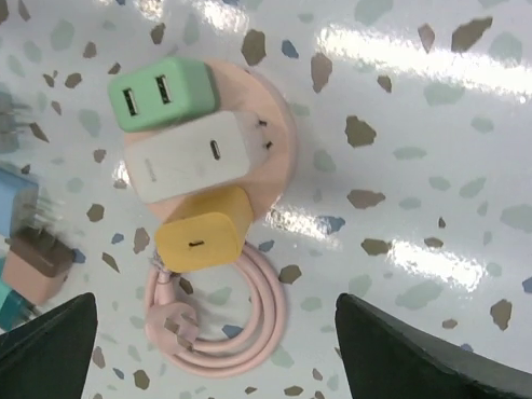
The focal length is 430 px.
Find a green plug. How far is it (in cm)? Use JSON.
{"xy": [171, 91], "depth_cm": 19.0}
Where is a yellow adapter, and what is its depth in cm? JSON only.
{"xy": [202, 235], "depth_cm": 20.7}
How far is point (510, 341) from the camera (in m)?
0.253
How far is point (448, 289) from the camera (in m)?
0.255
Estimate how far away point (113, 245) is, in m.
0.314
